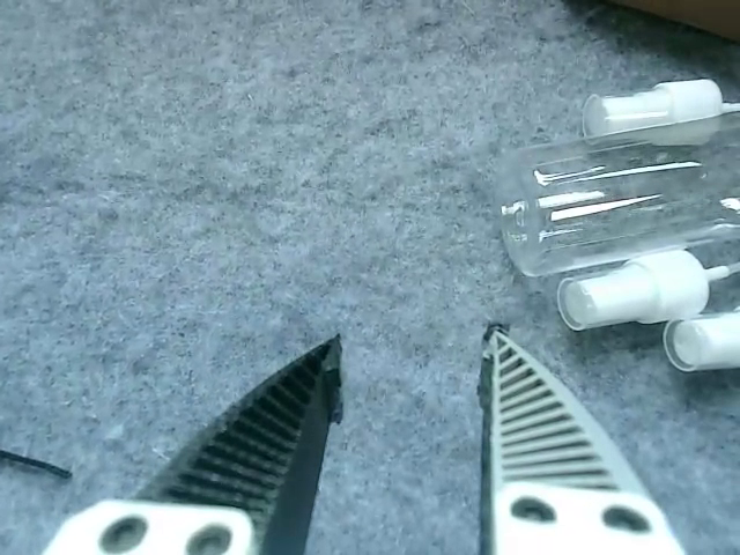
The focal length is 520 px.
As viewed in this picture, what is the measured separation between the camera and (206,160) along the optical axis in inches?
7.85

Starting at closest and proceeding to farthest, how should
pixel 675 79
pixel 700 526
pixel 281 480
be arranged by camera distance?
pixel 281 480, pixel 700 526, pixel 675 79

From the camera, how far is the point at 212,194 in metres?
0.20

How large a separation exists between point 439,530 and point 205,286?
0.370 ft

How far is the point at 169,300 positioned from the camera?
18.5 centimetres

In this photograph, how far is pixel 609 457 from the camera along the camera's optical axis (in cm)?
8.8

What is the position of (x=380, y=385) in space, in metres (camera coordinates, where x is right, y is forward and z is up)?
(0.004, 0.176, -0.036)

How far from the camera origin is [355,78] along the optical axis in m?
0.21

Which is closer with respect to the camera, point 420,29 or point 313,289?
point 313,289

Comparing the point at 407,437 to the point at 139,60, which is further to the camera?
the point at 139,60

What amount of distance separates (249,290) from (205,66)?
96mm

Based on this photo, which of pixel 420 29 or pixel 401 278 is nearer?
pixel 401 278

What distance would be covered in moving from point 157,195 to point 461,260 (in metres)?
0.12

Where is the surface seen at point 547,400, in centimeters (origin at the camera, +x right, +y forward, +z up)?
(3.5, 10.4, -2.4)

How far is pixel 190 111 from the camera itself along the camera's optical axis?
0.20 metres

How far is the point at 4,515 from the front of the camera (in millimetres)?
166

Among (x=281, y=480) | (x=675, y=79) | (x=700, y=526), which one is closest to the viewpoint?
(x=281, y=480)

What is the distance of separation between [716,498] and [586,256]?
8.7cm

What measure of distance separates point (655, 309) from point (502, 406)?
0.288 ft

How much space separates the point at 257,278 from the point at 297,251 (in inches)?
0.68

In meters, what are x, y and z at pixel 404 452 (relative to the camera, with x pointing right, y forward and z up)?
(0.011, 0.170, -0.056)

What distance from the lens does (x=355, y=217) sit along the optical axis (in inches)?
7.58

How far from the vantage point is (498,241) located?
7.46 inches
